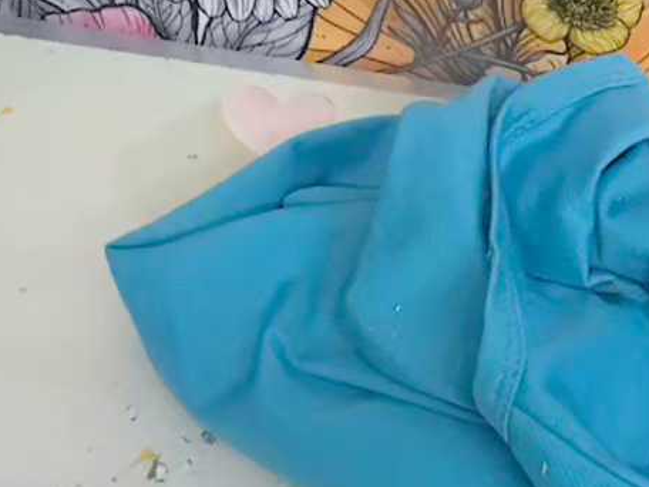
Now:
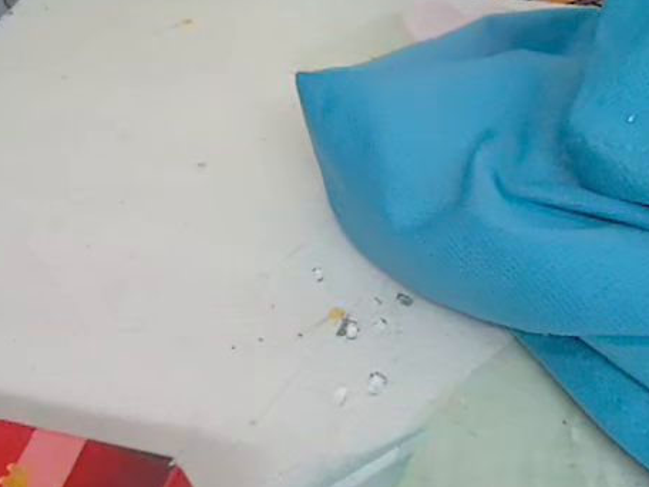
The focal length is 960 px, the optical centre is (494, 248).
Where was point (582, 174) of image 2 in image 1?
[357, 345]
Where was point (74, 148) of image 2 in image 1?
out of view
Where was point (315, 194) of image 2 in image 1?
[130, 321]
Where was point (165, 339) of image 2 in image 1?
out of view
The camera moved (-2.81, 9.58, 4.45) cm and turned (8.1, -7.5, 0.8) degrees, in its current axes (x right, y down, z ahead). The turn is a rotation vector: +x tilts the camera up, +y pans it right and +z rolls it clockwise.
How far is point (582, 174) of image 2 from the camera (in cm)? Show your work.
Match in image 1: (357, 345)
Lens distortion: small, but non-square pixels can throw off triangulation
Estimated depth ~ 26.9 cm
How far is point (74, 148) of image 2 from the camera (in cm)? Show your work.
Match in image 1: out of view, so can't triangulate
Estimated depth ~ 33.4 cm
